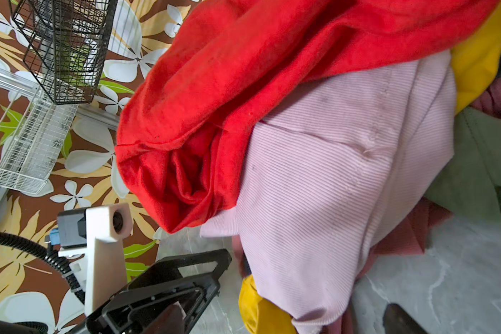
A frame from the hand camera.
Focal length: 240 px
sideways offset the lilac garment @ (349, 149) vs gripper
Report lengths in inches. right: 1.6 in
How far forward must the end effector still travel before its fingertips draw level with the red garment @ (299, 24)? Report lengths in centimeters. 5.6 cm
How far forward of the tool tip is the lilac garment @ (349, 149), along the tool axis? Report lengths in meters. 0.067 m
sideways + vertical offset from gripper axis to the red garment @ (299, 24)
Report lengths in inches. right: 0.4 in and up: 3.8 in
